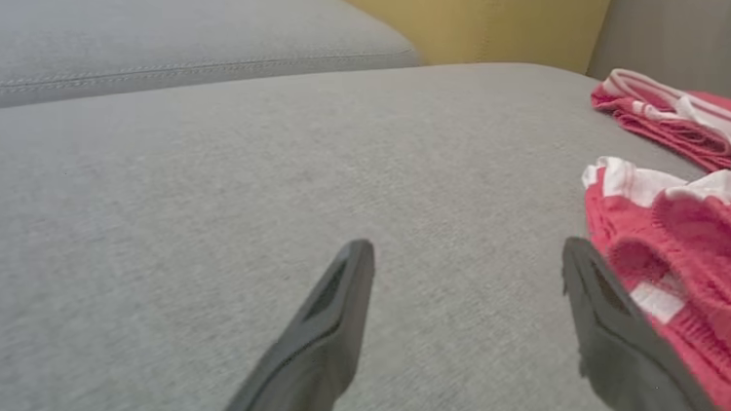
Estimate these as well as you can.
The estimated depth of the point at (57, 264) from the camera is 18.4 cm.
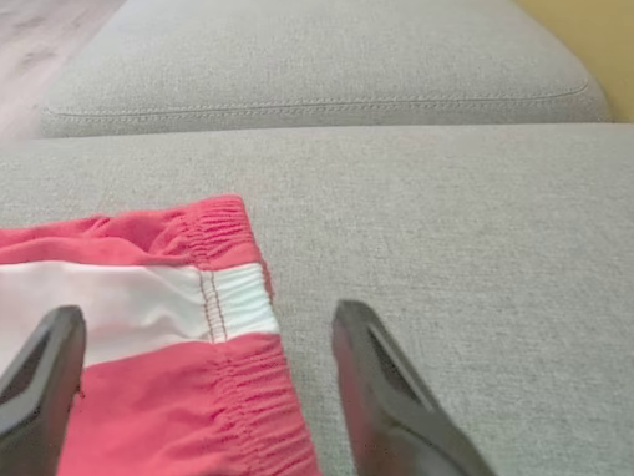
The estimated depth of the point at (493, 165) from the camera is 35.7 cm.
